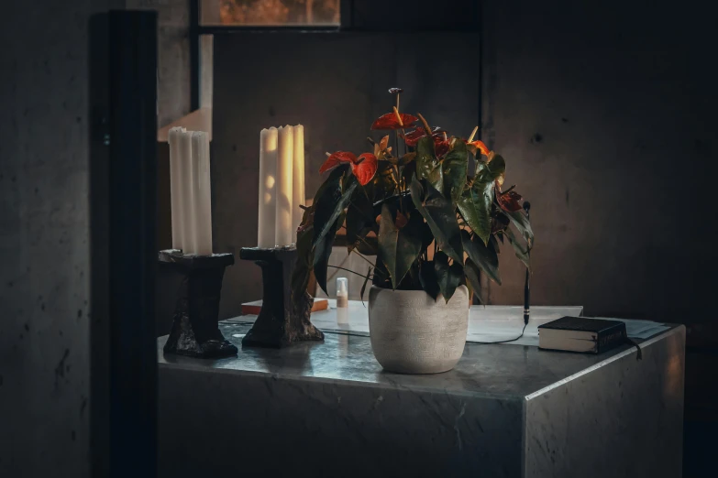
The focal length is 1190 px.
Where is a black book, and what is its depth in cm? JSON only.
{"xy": [581, 334], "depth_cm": 240.3}
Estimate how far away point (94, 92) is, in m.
1.161
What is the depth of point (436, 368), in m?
2.195
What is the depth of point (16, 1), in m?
1.132
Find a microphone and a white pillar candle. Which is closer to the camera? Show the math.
Microphone: pixel (526, 279), depth: about 269.6 cm
White pillar candle: pixel (187, 193), depth: about 236.6 cm
Compare the depths: 236.6 < 269.6
Answer: white pillar candle
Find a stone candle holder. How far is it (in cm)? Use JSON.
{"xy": [197, 305], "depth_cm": 238.5}
